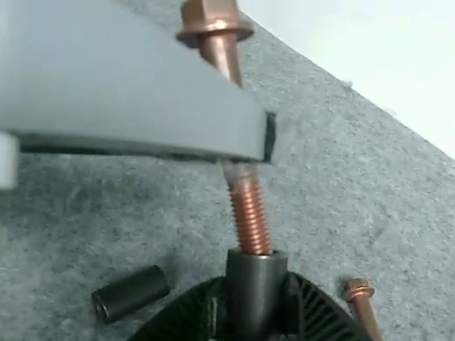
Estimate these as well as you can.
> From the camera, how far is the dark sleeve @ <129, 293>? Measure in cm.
19.4 centimeters
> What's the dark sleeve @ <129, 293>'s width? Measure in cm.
1.7 centimeters
